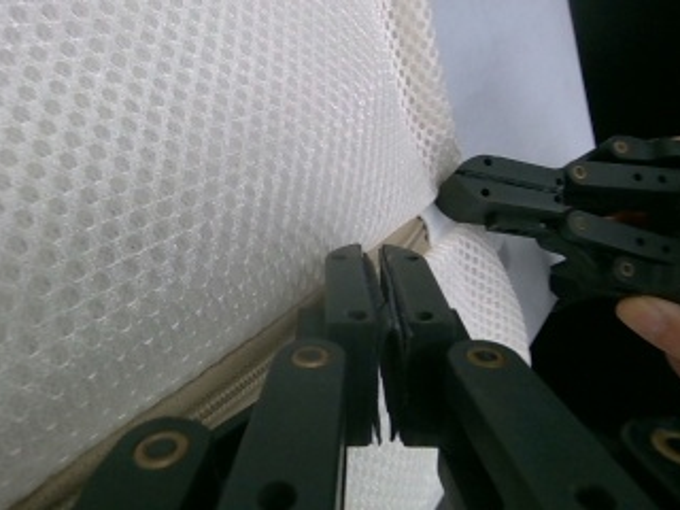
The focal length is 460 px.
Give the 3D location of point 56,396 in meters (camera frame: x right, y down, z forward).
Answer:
(-0.052, 0.026, 0.083)

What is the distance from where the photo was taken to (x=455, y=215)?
6.79 inches

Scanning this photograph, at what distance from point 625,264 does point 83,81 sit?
16.9 centimetres

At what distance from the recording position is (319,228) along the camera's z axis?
118 millimetres

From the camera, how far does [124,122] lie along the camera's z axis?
91 millimetres

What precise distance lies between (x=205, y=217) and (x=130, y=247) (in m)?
0.018

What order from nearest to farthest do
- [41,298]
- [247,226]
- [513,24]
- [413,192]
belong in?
[41,298] < [247,226] < [413,192] < [513,24]

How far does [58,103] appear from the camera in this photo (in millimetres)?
83

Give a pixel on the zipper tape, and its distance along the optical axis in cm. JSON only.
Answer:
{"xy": [228, 372], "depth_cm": 9.3}

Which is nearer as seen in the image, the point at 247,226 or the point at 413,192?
the point at 247,226

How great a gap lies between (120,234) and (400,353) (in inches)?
2.32

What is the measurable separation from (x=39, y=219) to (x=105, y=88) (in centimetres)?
2.9

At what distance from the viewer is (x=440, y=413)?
7.7 cm

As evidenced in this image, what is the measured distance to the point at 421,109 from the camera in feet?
0.531

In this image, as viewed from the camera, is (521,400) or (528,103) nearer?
(521,400)

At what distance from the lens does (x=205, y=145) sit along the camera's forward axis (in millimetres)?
104

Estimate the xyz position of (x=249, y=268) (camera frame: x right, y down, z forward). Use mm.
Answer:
(-22, 3, 113)

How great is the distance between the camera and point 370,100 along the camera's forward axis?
14.6cm
